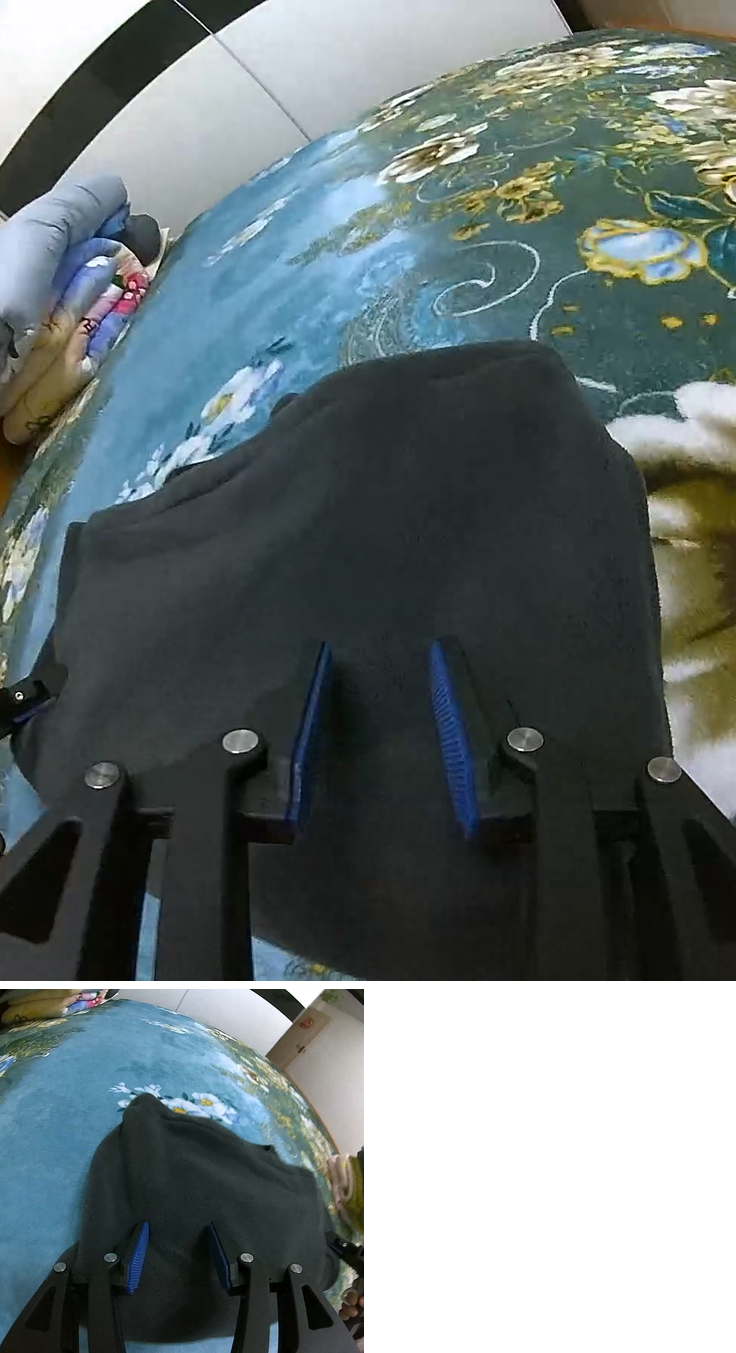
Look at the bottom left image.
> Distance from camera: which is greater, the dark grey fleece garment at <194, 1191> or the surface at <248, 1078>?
surface at <248, 1078>
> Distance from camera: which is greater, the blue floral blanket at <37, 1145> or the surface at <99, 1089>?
surface at <99, 1089>
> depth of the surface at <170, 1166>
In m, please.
0.139
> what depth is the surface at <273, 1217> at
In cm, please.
15.5
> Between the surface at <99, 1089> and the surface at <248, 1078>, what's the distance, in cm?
48.9
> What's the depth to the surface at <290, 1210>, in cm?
17.6
